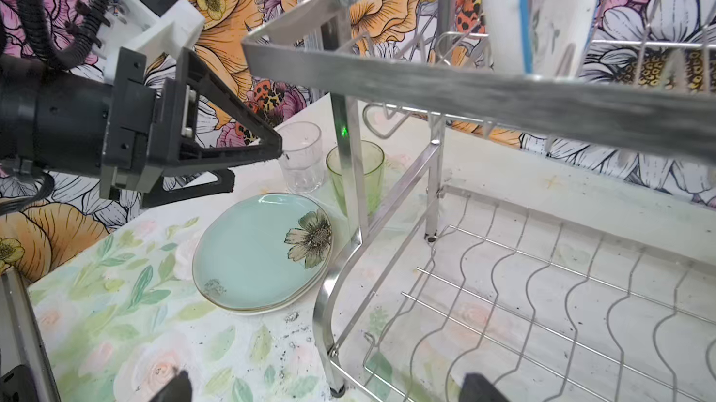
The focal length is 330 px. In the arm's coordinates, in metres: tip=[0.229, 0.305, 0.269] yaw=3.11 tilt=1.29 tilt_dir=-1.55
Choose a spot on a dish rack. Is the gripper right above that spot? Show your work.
Dish rack: pixel (630, 341)
Where the gripper would land: below the image
Offset right in the image ≈ 0.279 m
Offset up in the image ≈ 0.120 m
Image right, in the arm's axes = (cos(yaw), sin(yaw)) = (cos(3.11), sin(3.11)) = (-1.000, 0.032)
Image up, in the arm's axes = (-sin(yaw), cos(yaw)) = (-0.032, -1.000)
Move = offset right · image right + offset up · image up = 0.279 · (-1.000, 0.032) + 0.120 · (-0.032, -1.000) = (-0.283, -0.111) m
Goal = tip + move = (0.229, 0.305) + (-0.283, -0.111) = (-0.054, 0.194) m
Length of the move = √((-0.283)² + (-0.111)²) = 0.304 m
Lined up (within 0.02 m)? 0.304 ≥ 0.02, so no
